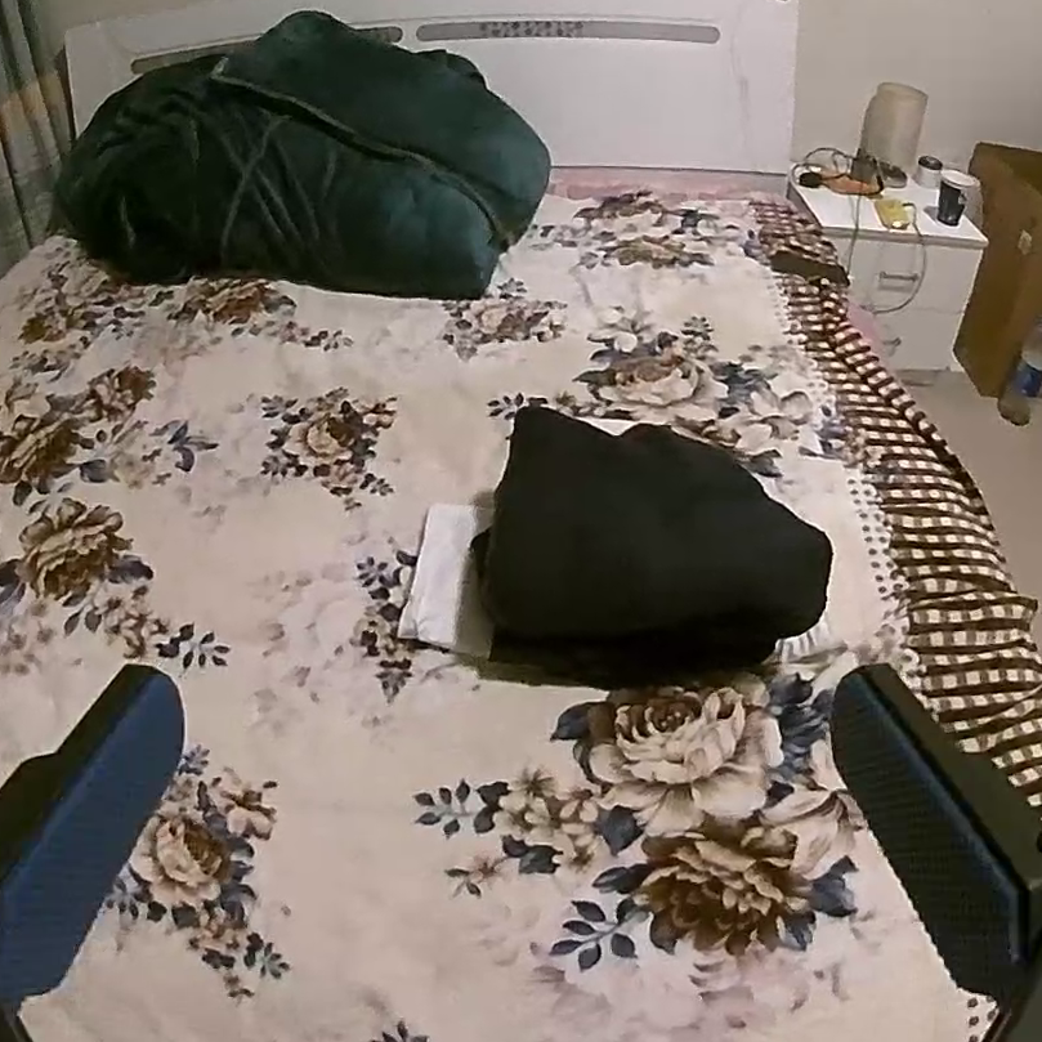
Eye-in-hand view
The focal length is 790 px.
Where in the image can you see a dark green quilt?
column 304, row 164

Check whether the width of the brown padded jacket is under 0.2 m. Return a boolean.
no brown padded jacket visible

Find a white nightstand. Give the pixel, then the depth in m.
column 895, row 247, 1.61 m

From this photo, how wide is the folded black garment in m? Digits only.
0.34

